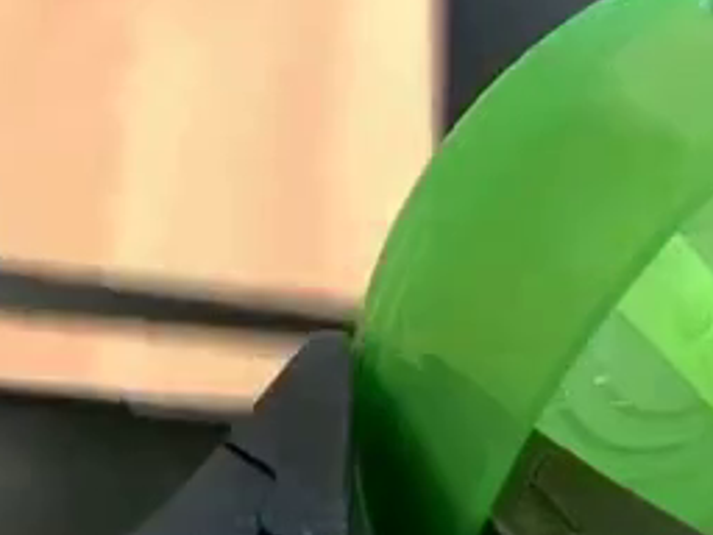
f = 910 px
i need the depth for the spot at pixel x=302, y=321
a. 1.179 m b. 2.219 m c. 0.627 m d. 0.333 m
d.
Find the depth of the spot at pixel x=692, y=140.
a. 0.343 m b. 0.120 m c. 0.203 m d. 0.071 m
d.
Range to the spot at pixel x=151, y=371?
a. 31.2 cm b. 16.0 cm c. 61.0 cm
a.
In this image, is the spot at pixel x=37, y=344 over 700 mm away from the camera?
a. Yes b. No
b.
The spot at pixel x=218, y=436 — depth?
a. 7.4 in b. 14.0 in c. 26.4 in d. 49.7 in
b.
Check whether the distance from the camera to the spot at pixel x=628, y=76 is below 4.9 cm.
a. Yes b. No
b.
